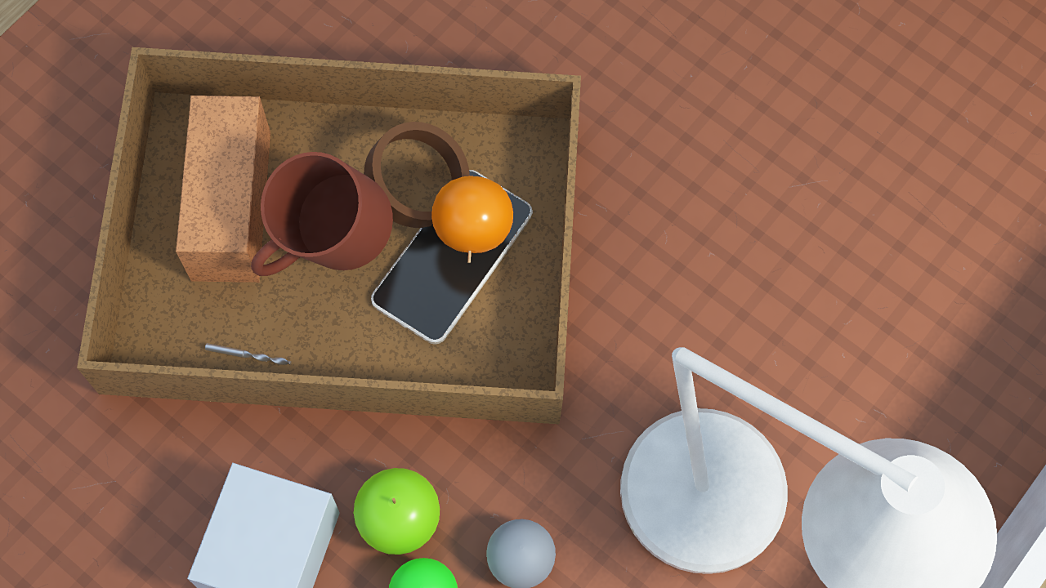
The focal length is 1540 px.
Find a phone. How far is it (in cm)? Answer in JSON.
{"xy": [440, 278], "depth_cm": 137.0}
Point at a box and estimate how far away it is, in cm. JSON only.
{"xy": [223, 188], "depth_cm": 132.7}
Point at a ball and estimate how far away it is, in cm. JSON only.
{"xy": [520, 554], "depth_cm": 124.1}
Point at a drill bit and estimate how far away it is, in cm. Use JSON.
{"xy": [244, 354], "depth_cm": 134.6}
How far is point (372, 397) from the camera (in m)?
1.295
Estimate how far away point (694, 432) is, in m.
1.189
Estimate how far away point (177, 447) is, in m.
1.324
